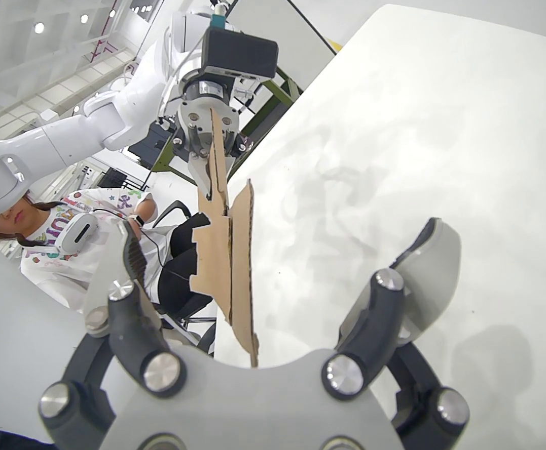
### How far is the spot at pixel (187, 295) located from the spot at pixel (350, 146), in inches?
Best guess: 30.1 inches.

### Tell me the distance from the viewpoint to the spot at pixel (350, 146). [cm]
Around 37.1 centimetres.

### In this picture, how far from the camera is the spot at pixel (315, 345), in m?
About 0.288 metres from the camera.

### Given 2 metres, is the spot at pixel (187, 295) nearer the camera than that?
Yes

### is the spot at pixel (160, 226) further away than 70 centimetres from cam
Yes

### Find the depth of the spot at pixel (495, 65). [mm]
Maybe 235 millimetres.

